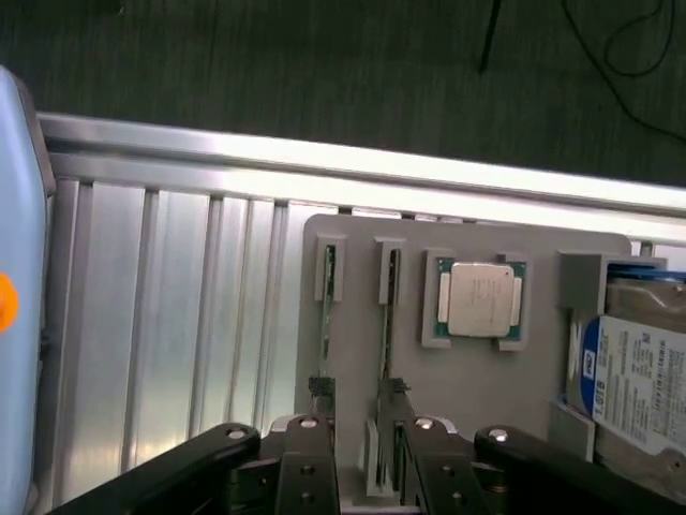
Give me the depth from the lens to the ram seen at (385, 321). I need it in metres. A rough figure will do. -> 0.25 m
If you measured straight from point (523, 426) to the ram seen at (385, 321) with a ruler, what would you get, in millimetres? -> 112 mm
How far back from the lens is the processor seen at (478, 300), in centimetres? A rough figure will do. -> 25 cm
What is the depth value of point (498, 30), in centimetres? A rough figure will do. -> 111 cm
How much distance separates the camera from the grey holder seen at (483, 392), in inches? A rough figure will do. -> 10 in
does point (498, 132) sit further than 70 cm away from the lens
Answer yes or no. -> Yes
